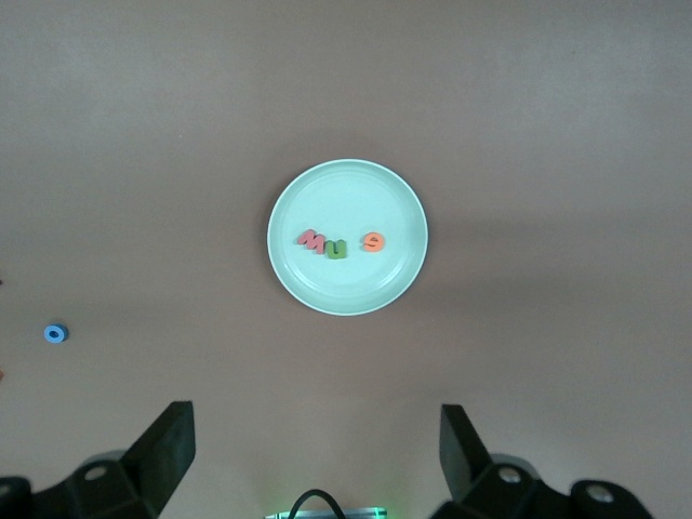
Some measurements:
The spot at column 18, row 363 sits 56 cm from the camera.
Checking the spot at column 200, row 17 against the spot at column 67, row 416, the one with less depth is the spot at column 200, row 17.
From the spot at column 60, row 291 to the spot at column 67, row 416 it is 19 cm.
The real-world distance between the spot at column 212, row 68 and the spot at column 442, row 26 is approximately 27 cm.
